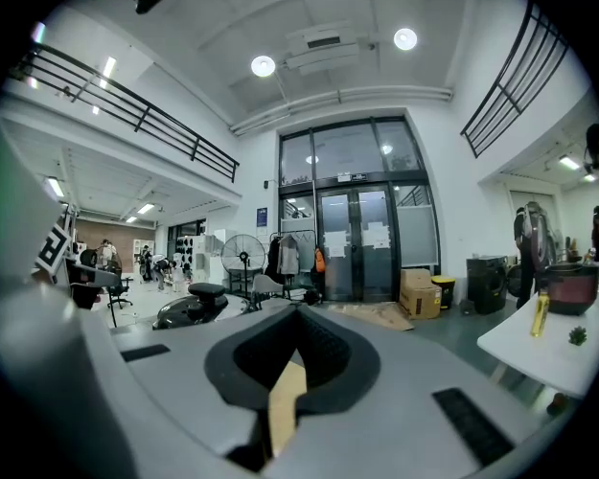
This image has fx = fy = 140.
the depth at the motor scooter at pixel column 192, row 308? 9.2 inches
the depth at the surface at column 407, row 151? 104.9 inches
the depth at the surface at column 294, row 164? 139.0 inches
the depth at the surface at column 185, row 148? 86.6 inches
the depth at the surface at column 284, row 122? 132.8 inches
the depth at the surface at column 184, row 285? 143.0 inches
